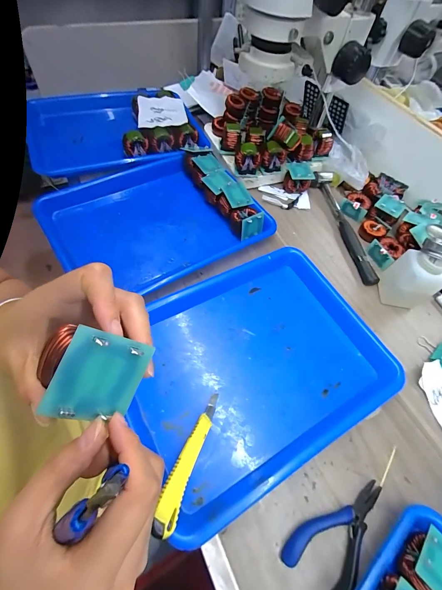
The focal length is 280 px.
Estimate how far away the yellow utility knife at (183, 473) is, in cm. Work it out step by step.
Edge pixels: (211, 395), (160, 539)
True span parallel to the image plane ≈ 15.9 cm
Apparent span = √((211 - 160)² + (539 - 395)²) = 153 px
Distance = focal length · true span / apparent span = 280 · 15.9 / 153 = 29.1 cm
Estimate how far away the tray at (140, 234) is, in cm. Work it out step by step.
Edge pixels: (34, 204), (275, 231)
True span parallel to the image plane ≈ 40.1 cm
Apparent span = √((275 - 34)² + (231 - 204)²) = 243 px
Distance = focal length · true span / apparent span = 280 · 40.1 / 243 = 46.2 cm
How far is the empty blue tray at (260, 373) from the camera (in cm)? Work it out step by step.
Edge pixels: (168, 540), (398, 360)
True span parallel to the image plane ≈ 38.3 cm
Apparent span = √((398 - 168)² + (540 - 360)²) = 292 px
Distance = focal length · true span / apparent span = 280 · 38.3 / 292 = 36.7 cm
